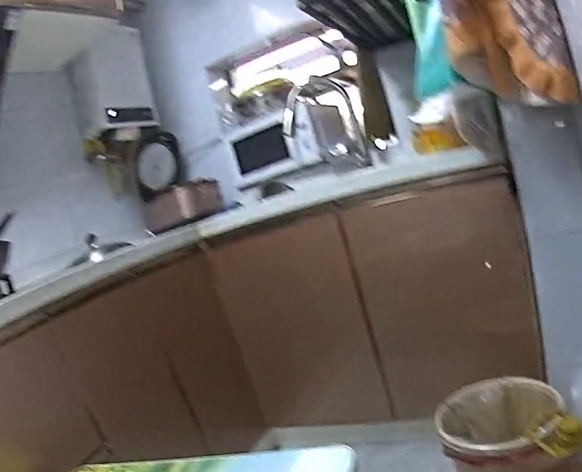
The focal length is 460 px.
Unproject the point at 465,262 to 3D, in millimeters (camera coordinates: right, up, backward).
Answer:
(426, -55, -1077)

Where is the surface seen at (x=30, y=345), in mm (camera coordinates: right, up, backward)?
(-542, -186, -819)

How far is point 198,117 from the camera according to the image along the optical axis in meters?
1.972

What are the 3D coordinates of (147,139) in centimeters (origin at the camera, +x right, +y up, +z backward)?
(-60.1, 42.6, -185.1)

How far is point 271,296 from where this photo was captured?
133.3cm

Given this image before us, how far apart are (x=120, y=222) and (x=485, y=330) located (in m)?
1.447

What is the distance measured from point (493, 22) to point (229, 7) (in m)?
1.417

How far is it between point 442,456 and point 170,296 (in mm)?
879

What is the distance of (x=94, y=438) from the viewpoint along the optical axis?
2.888ft

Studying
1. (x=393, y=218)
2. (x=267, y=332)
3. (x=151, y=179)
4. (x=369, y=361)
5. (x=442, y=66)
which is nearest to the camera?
(x=442, y=66)

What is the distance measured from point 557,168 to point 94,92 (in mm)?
1628

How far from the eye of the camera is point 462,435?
0.851 m

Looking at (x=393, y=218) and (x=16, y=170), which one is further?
(x=16, y=170)

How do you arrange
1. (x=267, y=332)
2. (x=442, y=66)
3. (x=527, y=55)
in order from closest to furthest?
(x=527, y=55), (x=442, y=66), (x=267, y=332)

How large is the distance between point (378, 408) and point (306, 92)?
3.809 ft

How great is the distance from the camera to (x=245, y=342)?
1406 millimetres

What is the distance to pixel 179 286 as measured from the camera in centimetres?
126.8

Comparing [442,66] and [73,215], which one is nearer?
[442,66]

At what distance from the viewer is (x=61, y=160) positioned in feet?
5.348

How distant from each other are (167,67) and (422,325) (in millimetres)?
1619

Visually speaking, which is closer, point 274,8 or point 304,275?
point 304,275

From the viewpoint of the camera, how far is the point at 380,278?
118.0 centimetres

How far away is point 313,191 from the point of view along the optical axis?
3.963 feet
